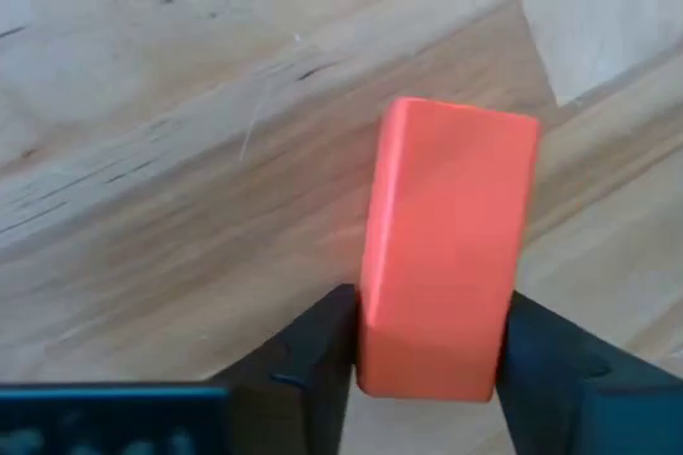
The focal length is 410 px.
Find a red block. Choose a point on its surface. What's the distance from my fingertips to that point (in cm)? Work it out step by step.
Where the fingertips would meet: pixel (422, 298), depth ~ 10.9 cm
Red block: pixel (444, 240), depth ~ 8.3 cm
Forward = object depth - fingertip depth = 8.3 - 10.9 = -2.6 cm
Right of the fingertips ~ 0.2 cm
Down from the fingertips ~ -1.6 cm
Total distance = sqrt(forward**2 + right**2 + down**2) = sqrt((-2.6)**2 + 0.2**2 + (-1.6)**2) = 3.1 cm
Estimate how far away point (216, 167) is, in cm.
9.9
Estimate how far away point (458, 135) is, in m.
0.08
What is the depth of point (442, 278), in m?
0.08
